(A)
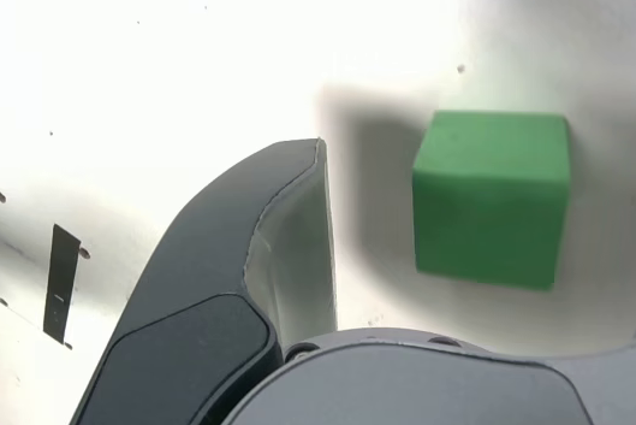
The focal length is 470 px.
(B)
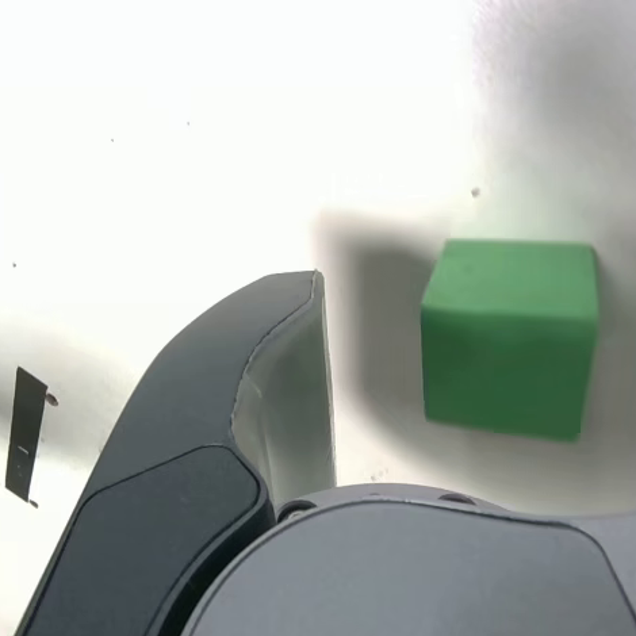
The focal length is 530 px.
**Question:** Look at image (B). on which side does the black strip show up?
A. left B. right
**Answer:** A

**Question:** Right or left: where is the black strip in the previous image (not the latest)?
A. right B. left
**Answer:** B

